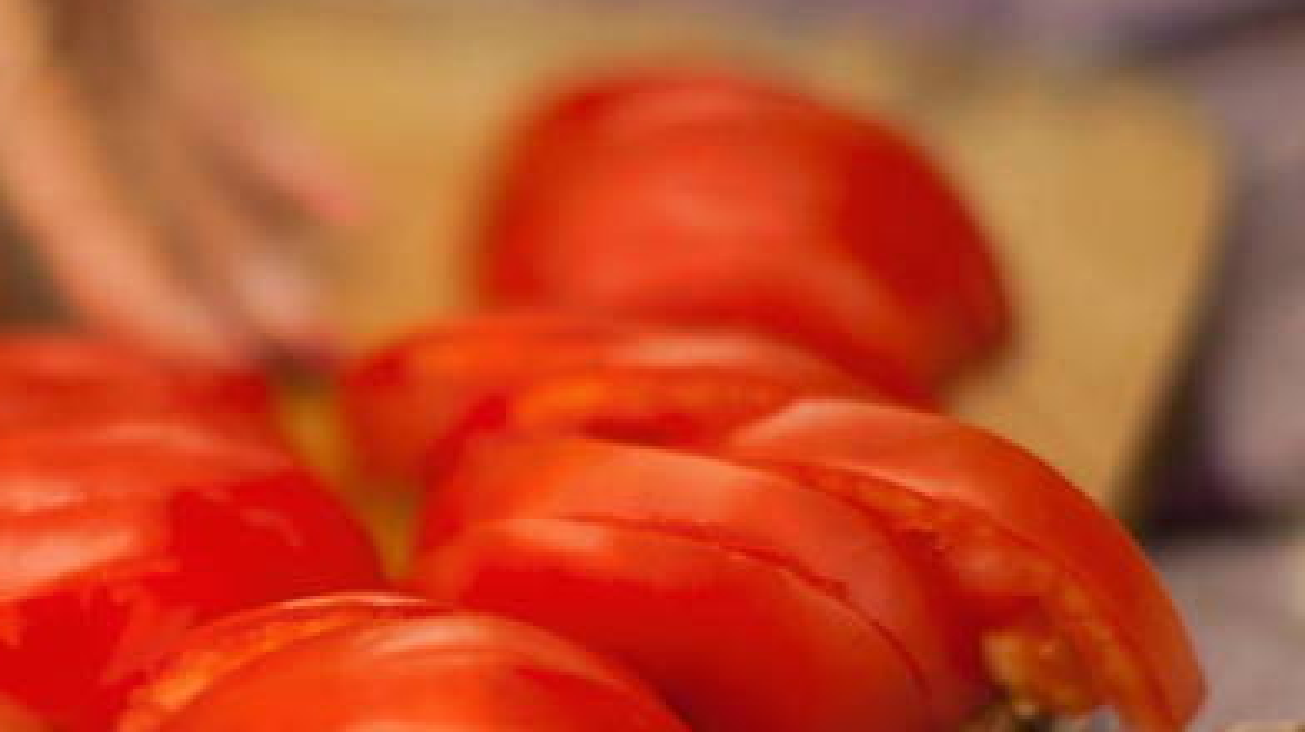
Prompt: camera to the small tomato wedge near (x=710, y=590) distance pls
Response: 43.1 cm

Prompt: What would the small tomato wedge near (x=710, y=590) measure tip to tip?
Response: 6.5 cm

